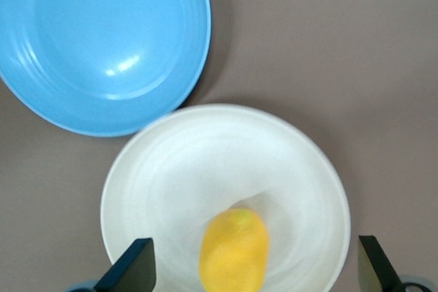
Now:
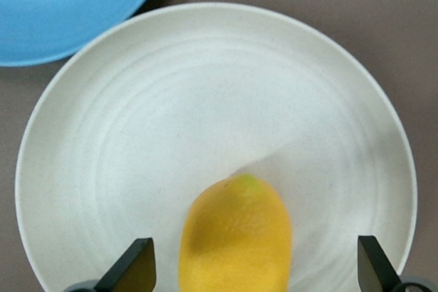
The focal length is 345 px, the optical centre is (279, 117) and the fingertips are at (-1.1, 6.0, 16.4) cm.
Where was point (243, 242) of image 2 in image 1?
[236, 252]
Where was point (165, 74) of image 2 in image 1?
[193, 140]
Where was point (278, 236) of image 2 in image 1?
[258, 249]
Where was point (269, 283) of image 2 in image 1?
[251, 276]
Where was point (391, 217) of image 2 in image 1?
[336, 237]
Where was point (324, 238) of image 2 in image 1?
[293, 247]
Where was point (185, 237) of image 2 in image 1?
[203, 245]
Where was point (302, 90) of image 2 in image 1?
[280, 155]
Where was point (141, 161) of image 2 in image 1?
[176, 192]
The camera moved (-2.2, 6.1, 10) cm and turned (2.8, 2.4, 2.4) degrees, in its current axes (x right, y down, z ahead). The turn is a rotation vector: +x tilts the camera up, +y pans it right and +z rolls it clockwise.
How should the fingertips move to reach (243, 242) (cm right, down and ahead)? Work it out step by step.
Same point in image 1: (236, 252)
Lens distortion: small
Without the rotation = (236, 252) rotated by (-2.8, -2.4, -2.4) degrees = (226, 275)
Shift in y = 275 - 242 = 33 px
Pixels from centre = 275 - 117 = 158 px
Depth = (focal length * move down - pixels from centre * move ahead) / shift = (345 * 6.1 - 158 * 10) / 33 = (2104.5 - 1580) / 33 = 524.5 / 33 = 15.9 cm
Right of the camera = (x - centre x) * depth / focal length = (243 - 279) * 15.9 / 345 = -1.7 cm
Down from the camera = (y - centre y) * depth / focal length = (242 - 117) * 15.9 / 345 = 5.8 cm
Offset = (right, down, depth) - fingertips = (-1.7, 5.8, 15.9) - (-1.1, 6.0, 16.4) = (-0.6, -0.2, -0.5) cm
Would closing now pinch that exact spot? yes
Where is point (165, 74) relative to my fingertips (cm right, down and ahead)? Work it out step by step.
Same point in image 1: (193, 140)
Lens distortion: small
Without the rotation = (193, 140) rotated by (-2.8, -2.4, -2.4) degrees = (178, 161)
Shift in y = 161 - 74 = 87 px
Pixels from centre = 161 - 117 = 44 px
Depth = (focal length * move down - pixels from centre * move ahead) / shift = (345 * 6.1 - 44 * 10) / 87 = (2104.5 - 440) / 87 = 1664.5 / 87 = 19.1 cm
Right of the camera = (x - centre x) * depth / focal length = (165 - 279) * 19.1 / 345 = -6.3 cm
Down from the camera = (y - centre y) * depth / focal length = (74 - 117) * 19.1 / 345 = -2.4 cm
Offset = (right, down, depth) - fingertips = (-6.3, -2.4, 19.1) - (-1.1, 6.0, 16.4) = (-5.2, -8.4, 2.7) cm
Would closing now pinch that exact spot? no
